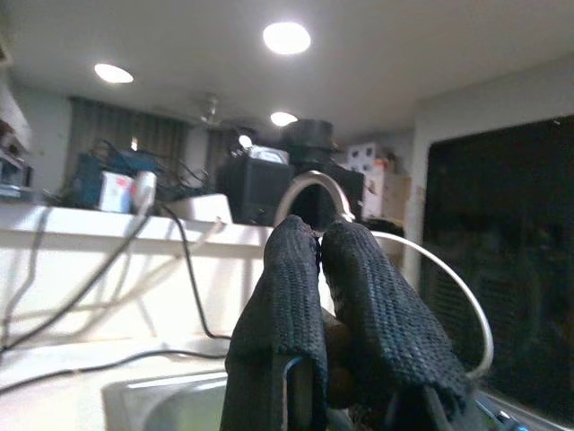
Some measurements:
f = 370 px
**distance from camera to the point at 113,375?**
About 53.3 cm

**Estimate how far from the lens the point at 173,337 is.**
About 62.7 cm

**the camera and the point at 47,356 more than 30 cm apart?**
Yes

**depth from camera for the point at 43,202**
About 49.2 cm

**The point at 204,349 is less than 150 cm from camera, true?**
Yes

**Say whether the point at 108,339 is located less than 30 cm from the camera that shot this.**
No

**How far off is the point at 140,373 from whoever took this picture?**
About 54.8 cm

